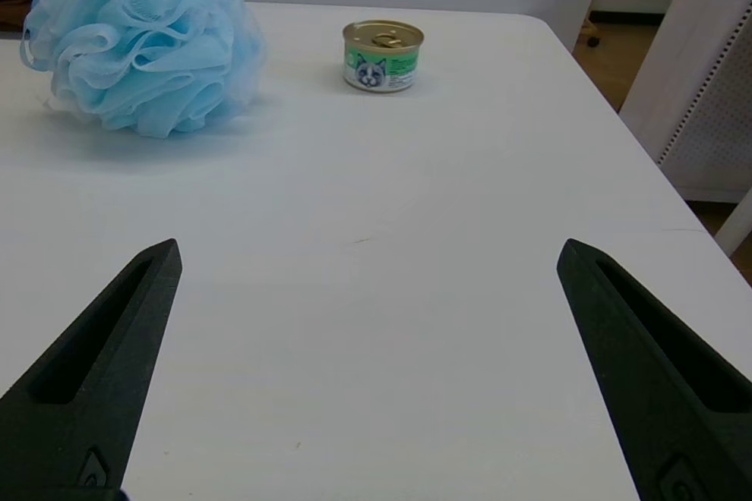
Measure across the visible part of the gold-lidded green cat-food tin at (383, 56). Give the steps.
Physical size ≈ 6.9 cm
Edges: (344, 56), (418, 56)
Apparent size = 418 − 344 = 74 px
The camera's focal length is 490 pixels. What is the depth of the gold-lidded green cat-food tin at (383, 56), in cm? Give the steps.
Distance from the camera = focal length × physical size / apparent size = 490 × 6.9 / 74 = 45.7 cm
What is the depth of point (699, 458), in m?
0.08
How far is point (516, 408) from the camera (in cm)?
24.2
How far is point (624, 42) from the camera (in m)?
2.55
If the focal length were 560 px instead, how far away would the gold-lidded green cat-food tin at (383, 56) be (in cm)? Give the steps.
Distance from the camera = focal length × physical size / apparent size = 560 × 6.9 / 74 = 52.2 cm
